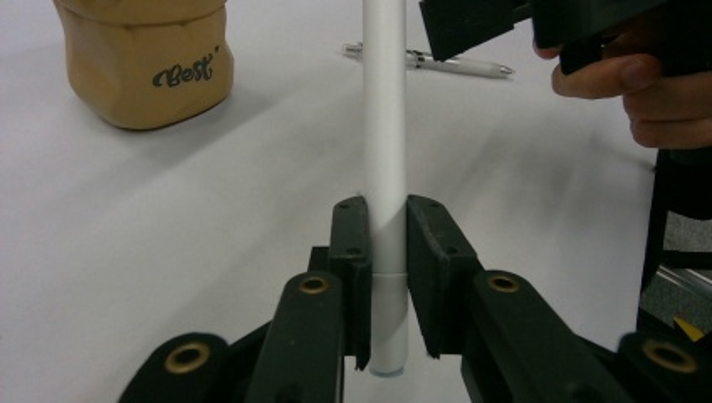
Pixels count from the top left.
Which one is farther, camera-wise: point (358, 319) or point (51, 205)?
point (51, 205)
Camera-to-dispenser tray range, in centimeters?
dispenser tray not found
